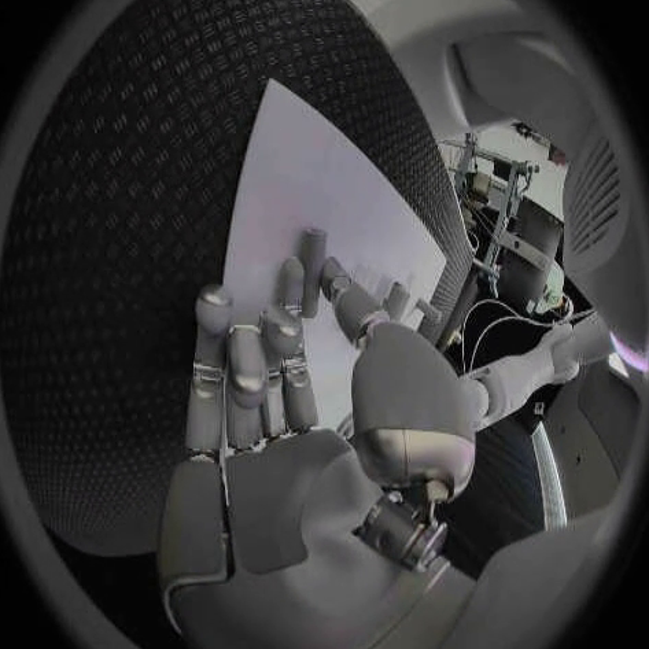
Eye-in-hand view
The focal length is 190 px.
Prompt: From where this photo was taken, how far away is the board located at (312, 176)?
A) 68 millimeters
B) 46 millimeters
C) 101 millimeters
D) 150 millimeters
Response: C) 101 millimeters

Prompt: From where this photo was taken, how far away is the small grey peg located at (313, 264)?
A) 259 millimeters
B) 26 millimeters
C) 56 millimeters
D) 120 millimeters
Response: D) 120 millimeters

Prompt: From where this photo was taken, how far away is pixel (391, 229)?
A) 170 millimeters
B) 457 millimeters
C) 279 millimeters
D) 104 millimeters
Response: A) 170 millimeters

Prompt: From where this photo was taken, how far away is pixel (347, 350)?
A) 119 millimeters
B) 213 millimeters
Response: B) 213 millimeters

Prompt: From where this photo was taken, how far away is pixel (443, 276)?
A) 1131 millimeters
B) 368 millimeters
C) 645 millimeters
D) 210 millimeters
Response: B) 368 millimeters

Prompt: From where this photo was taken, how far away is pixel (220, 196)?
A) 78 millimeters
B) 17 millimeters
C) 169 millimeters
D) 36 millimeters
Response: A) 78 millimeters

